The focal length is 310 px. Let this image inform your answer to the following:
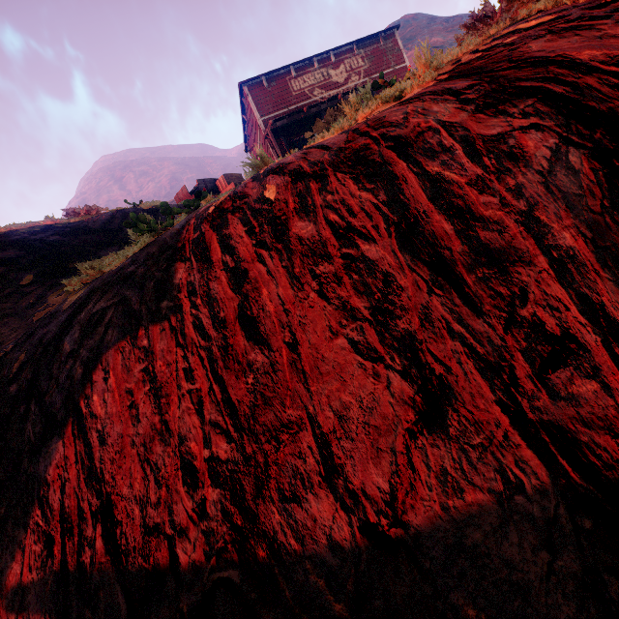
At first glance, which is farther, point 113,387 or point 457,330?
point 113,387

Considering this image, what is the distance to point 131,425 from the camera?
273cm

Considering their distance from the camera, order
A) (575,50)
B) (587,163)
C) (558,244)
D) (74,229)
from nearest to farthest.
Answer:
1. (558,244)
2. (587,163)
3. (575,50)
4. (74,229)

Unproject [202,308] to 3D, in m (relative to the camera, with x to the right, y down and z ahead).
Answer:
(-0.95, -0.01, 2.76)

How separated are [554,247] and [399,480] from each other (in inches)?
68.2

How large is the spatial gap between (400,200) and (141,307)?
2649mm

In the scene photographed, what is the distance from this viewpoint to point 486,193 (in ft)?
7.01

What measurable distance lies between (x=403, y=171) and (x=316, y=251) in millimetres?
897

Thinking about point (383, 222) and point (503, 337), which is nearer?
point (503, 337)

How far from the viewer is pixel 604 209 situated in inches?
80.0

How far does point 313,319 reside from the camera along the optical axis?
2.33 metres

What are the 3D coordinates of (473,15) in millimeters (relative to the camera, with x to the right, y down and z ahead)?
(2684, -4805, 5066)

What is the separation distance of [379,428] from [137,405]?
2133 mm

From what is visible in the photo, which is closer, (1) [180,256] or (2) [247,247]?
(2) [247,247]

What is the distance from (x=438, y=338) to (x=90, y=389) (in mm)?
3230

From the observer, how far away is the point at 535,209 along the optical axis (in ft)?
6.58

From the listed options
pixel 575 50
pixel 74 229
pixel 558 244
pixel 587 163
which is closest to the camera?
pixel 558 244

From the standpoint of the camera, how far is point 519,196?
81.0 inches

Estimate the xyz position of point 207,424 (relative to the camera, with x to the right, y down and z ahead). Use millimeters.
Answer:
(-793, 890, 2404)

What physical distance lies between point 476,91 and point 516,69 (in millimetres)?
495

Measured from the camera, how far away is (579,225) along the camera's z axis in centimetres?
197

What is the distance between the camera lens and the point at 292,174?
2807 mm

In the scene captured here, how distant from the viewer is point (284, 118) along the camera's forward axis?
16203 millimetres
